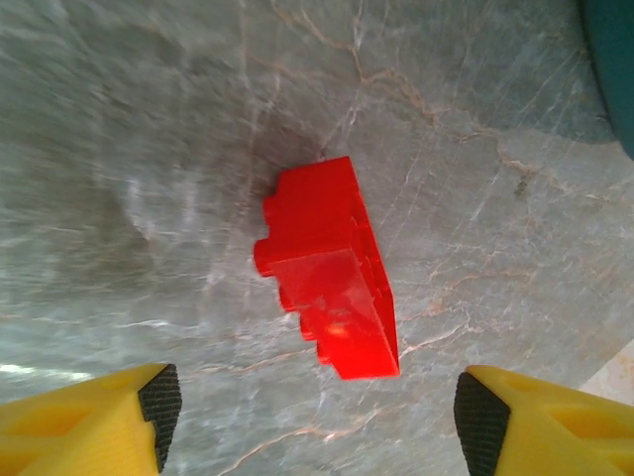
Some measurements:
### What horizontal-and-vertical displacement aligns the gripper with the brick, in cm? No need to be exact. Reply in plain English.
In the wrist camera view, aligning the jaws with the brick takes a move of 0 centimeters to the right and 3 centimeters up.

